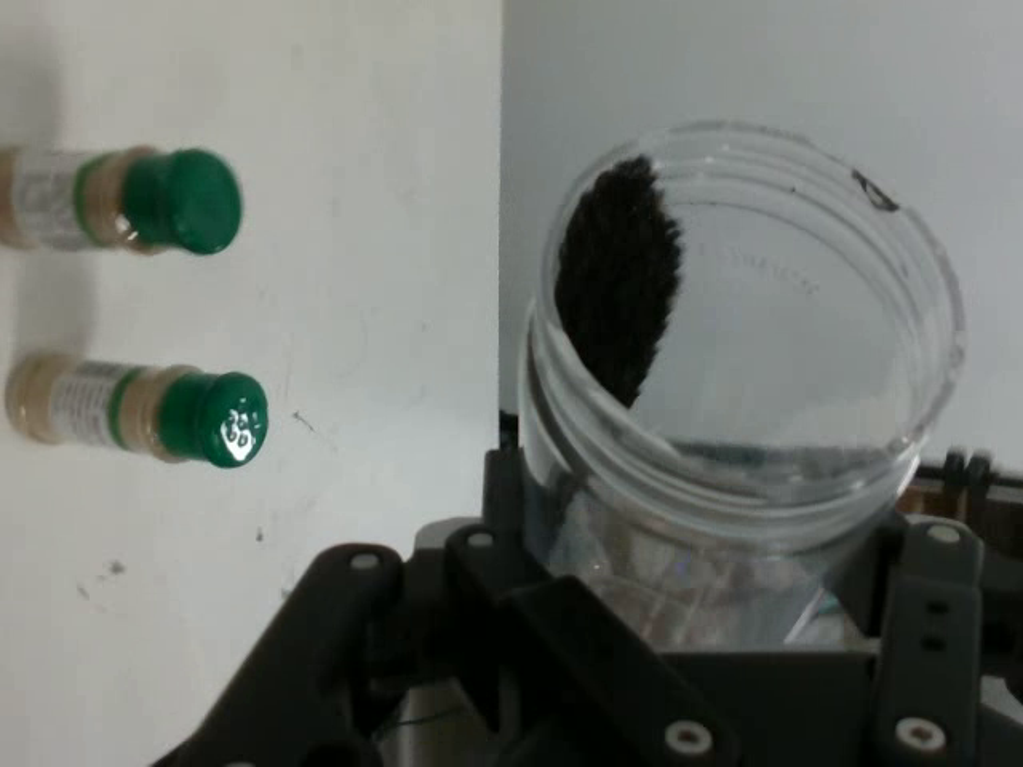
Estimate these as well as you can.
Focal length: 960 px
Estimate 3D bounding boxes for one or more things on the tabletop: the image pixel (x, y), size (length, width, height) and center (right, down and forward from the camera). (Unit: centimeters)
spice bottle with green cap: [175, 413], [3.4, 3.1, 10.1], [-14.9, 0.8, 38.0] cm

